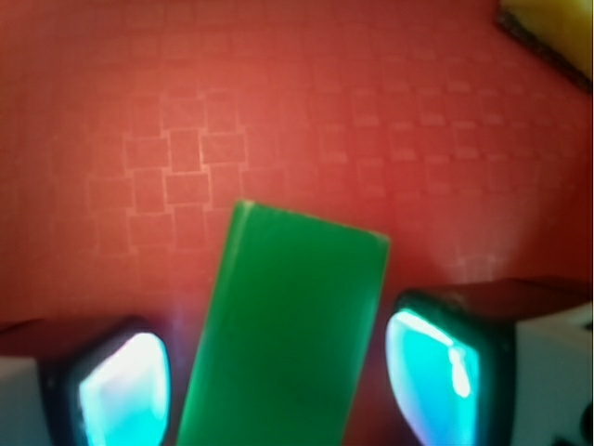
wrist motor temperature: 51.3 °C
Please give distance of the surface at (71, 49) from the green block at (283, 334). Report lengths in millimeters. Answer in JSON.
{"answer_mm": 81}
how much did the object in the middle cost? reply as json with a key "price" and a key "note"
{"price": null, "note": "can't tell the price from a photo"}
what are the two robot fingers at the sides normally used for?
grasping and holding things
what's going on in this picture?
a green block sits on a red surface with a woven-looking pattern, between two gripper fingers with shiny bluish pads, and part of something yellow shows in the top right corner.
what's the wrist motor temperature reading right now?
the wrist motor is reading 51.3 °c.
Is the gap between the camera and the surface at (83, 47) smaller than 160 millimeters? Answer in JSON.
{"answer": true}
